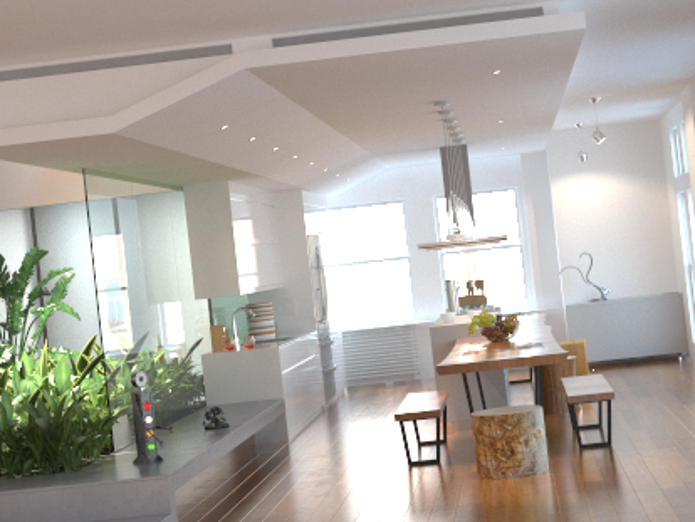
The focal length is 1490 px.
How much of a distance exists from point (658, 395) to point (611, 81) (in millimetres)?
2862

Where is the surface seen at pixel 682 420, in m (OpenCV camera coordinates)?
(2.53, 1.20, 11.13)

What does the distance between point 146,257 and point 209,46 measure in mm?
3592

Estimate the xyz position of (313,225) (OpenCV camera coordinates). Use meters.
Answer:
(-0.36, -0.37, 15.83)

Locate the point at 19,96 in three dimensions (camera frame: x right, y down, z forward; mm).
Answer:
(-1771, -891, 8137)

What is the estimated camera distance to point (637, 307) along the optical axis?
16.5 metres

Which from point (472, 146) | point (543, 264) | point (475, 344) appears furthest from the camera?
point (543, 264)

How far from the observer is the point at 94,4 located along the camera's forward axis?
21.8 ft

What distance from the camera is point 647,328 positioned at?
16.5 meters

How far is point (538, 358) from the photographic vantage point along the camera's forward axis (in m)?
9.83

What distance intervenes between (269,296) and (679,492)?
7714 mm

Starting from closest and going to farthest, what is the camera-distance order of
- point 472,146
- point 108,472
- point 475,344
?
1. point 108,472
2. point 475,344
3. point 472,146

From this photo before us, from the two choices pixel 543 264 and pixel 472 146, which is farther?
pixel 543 264

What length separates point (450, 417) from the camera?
12.8 meters

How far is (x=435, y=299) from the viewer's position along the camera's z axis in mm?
17697

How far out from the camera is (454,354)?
10803 millimetres

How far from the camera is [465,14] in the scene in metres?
7.87

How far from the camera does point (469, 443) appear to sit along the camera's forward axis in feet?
36.7

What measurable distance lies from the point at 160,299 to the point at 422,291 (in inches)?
256

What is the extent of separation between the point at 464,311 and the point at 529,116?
2905 millimetres

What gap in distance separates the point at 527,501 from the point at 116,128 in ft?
10.1

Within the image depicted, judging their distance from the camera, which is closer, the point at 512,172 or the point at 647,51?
the point at 647,51
